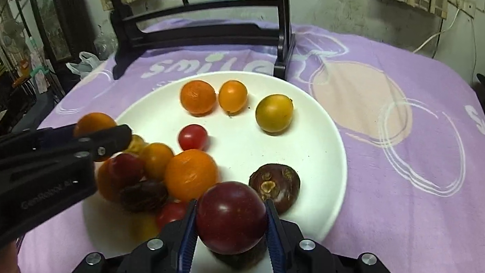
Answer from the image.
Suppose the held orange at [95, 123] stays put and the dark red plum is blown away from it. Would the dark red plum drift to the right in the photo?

yes

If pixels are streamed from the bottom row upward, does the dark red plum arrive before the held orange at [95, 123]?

yes

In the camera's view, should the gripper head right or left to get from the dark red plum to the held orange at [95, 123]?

left

